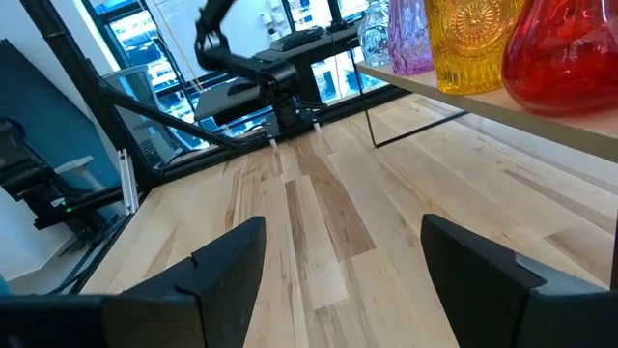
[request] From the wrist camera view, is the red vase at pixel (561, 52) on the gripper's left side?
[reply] No
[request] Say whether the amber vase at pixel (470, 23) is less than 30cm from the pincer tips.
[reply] Yes
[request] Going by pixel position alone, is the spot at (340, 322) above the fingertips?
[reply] No
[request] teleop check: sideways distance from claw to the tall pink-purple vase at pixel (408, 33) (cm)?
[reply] Right: 8.2cm
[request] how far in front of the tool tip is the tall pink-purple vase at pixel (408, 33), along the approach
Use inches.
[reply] Around 9.8in
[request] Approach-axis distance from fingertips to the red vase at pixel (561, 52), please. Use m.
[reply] Around 0.061m
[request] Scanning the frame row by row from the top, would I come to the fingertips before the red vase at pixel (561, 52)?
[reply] No
